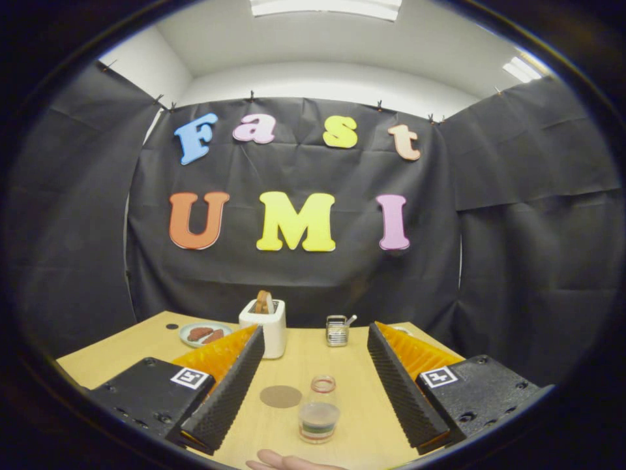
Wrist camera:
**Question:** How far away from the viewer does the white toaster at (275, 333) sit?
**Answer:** 51.5 cm.

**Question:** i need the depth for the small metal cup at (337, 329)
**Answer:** 63.9 cm.

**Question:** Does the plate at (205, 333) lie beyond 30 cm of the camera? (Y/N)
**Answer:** Y.

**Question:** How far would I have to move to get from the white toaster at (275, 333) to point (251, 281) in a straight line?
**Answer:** 39.9 cm.

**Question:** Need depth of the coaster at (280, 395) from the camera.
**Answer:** 34.1 cm.

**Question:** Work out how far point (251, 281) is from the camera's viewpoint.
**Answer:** 87.1 cm.

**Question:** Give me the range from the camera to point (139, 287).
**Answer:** 81.4 cm.

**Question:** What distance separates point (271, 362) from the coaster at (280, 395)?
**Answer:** 16.0 cm.

